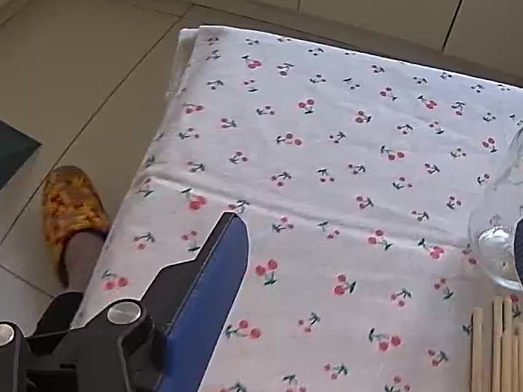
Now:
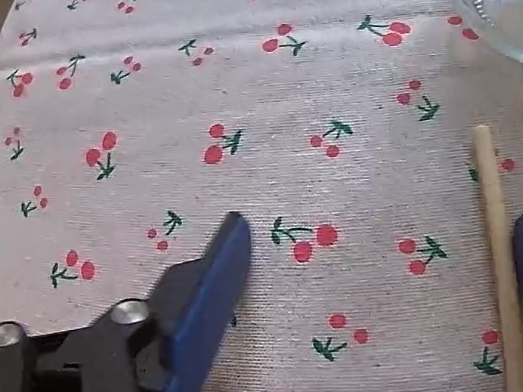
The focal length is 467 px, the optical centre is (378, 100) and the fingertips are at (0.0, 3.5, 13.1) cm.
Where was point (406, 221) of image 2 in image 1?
[432, 343]
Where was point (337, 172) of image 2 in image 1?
[403, 314]
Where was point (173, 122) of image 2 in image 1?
[314, 267]
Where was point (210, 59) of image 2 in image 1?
[337, 237]
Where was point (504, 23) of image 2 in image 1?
[490, 259]
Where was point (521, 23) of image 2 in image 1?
[498, 261]
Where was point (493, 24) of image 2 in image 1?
[484, 258]
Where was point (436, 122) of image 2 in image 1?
[450, 301]
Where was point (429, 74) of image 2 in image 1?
[450, 277]
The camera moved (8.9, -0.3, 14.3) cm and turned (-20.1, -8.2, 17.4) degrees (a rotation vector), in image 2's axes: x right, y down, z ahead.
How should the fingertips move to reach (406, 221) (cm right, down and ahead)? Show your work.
Match in image 1: (432, 343)
Lens distortion: too large to triangulate
Depth by eye ≈ 12.9 cm
Right of the camera = (x - centre x) × depth / focal length = (406 - 378) × 12.9 / 467 = 0.8 cm
Down from the camera = (y - centre y) × depth / focal length = (221 - 100) × 12.9 / 467 = 3.3 cm
Offset = (right, down, depth) - fingertips = (0.8, 3.3, 12.9) - (0.0, 3.5, 13.1) = (0.8, -0.2, -0.2) cm
Would closing now pinch that exact spot? yes
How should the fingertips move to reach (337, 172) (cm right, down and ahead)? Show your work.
Match in image 1: (403, 314)
Lens distortion: large, but it has little effect on this depth
With the camera's turn undone = (403, 314) rotated by (20.1, 8.2, -17.4) degrees = (501, 116)
Disparity in x = 501 - 337 = 164 px
Pixels from centre = 501 - 378 = 123 px
Depth = (focal length × move right - pixels from centre × move ahead) / disparity = (467 × 8.9 - 123 × 14.3) / 164 = (4156.3 - 1758.9) / 164 = 2397.4 / 164 = 14.6 cm
Right of the camera = (x - centre x) × depth / focal length = (337 - 378) × 14.6 / 467 = -1.3 cm
Down from the camera = (y - centre y) × depth / focal length = (172 - 100) × 14.6 / 467 = 2.3 cm
Offset = (right, down, depth) - fingertips = (-1.3, 2.3, 14.6) - (0.0, 3.5, 13.1) = (-1.3, -1.2, 1.5) cm
Would closing now pinch that exact spot? no
